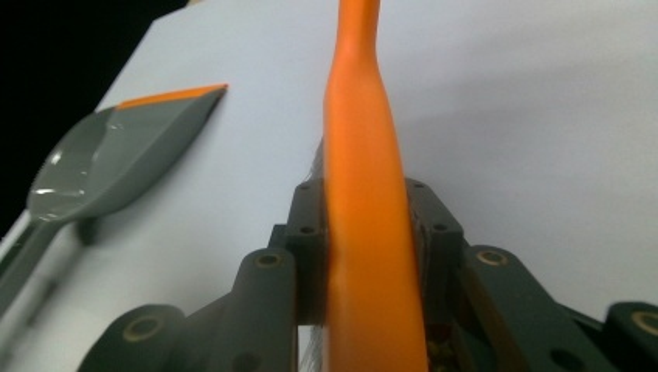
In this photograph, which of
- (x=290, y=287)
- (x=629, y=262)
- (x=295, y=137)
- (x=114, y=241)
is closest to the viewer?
(x=290, y=287)

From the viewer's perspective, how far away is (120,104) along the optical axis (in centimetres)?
36.6

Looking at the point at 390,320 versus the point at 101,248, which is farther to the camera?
the point at 101,248

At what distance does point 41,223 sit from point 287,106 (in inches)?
7.98

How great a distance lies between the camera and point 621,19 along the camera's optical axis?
0.14m

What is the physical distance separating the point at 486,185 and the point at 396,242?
0.07 metres

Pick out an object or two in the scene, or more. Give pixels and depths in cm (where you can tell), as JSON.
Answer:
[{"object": "handle", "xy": [360, 155], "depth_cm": 8.7}, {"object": "dustpan", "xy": [117, 163]}]

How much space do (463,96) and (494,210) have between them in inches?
2.40

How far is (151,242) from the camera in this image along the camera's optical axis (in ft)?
0.76

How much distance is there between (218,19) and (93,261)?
270 mm

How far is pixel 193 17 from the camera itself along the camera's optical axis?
0.41 m

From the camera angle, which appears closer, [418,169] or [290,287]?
[290,287]

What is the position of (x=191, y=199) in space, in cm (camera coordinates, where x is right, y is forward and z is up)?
(-9.4, 23.2, -1.0)

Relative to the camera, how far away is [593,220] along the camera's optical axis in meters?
0.11

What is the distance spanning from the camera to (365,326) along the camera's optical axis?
0.227ft

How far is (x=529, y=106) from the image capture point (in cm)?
14.2

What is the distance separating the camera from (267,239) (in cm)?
17.9

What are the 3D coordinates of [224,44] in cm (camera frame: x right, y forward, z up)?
(-10.1, 32.7, 13.7)
